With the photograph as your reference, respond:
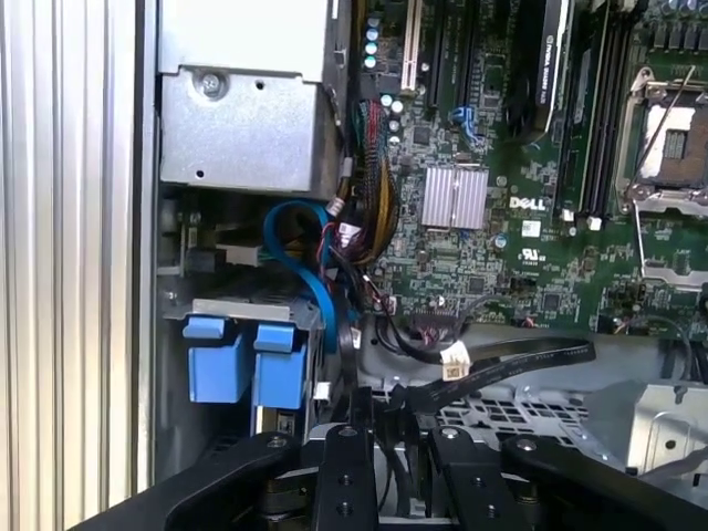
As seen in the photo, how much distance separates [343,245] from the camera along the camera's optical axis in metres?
0.278

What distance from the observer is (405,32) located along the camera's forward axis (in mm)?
293

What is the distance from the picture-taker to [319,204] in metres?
0.237

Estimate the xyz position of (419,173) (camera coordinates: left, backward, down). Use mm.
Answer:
(-47, -316, -70)

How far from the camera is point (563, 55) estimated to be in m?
0.236

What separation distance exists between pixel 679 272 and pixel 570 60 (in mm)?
164

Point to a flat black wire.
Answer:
(509, 364)

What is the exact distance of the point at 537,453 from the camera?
0.102m

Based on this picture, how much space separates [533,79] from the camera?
245mm

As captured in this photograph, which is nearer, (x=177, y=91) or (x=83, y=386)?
(x=177, y=91)

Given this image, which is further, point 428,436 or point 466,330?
point 466,330

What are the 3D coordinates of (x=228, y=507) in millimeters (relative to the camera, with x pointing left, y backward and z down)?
(27, -94, 52)

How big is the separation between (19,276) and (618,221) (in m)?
0.470

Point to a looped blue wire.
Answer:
[314, 277]

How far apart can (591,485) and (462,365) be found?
0.420 ft

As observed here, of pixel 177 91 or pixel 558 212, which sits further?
pixel 558 212

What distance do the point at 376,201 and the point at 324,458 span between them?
0.170m

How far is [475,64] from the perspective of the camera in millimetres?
305

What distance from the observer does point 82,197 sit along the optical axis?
1.129 feet
